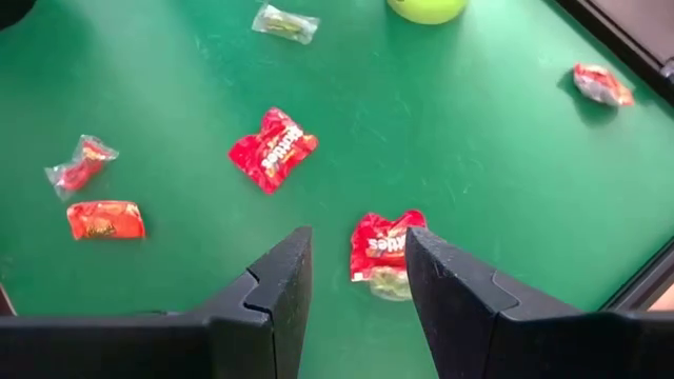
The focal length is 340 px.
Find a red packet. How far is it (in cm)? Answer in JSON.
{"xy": [99, 219], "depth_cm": 34.5}
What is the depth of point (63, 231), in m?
0.356
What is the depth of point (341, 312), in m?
0.340
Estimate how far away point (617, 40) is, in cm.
41.9
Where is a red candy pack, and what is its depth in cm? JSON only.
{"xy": [270, 152], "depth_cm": 37.1}
